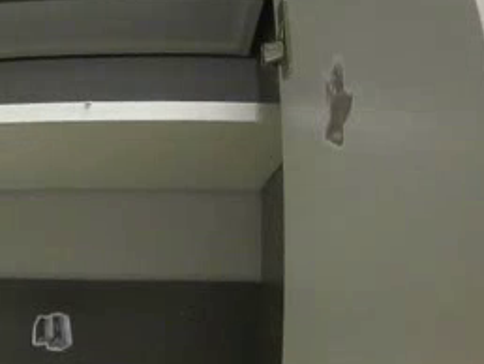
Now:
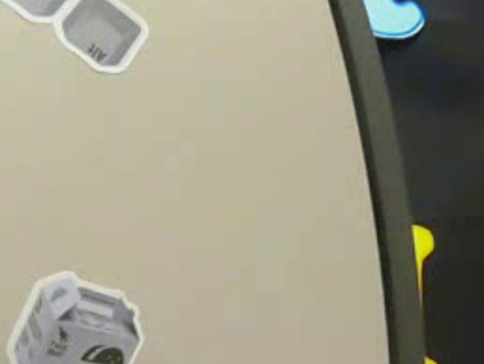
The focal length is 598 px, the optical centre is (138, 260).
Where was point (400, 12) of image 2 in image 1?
hidden
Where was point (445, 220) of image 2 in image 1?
hidden
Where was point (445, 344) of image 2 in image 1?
out of view
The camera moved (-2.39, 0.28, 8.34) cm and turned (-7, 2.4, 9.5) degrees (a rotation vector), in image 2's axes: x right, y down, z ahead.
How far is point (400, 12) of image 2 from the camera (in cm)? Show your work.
Match in image 1: hidden, so can't triangulate
Estimated depth ≈ 90.0 cm
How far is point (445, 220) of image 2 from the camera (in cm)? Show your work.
Match in image 1: hidden, so can't triangulate
Estimated depth ≈ 93.3 cm
